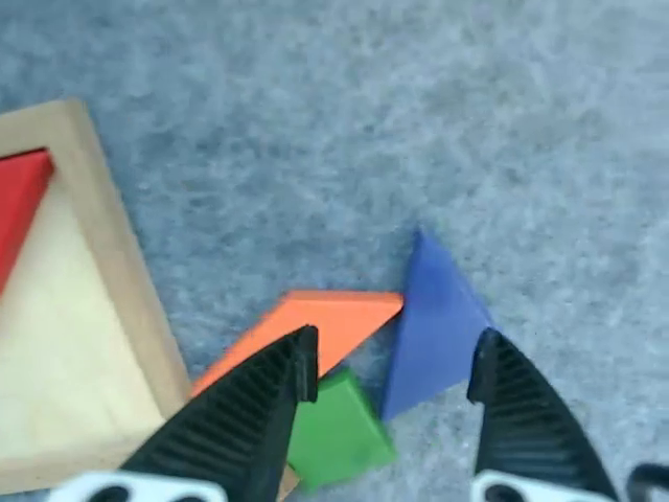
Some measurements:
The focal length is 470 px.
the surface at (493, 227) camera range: 0.14m
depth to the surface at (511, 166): 0.13m
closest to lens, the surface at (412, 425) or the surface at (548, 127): The surface at (548, 127)
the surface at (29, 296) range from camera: 0.15m
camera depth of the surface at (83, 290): 0.15m
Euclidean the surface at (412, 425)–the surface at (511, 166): 0.09m
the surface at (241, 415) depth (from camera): 0.09m
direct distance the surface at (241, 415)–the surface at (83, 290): 0.09m
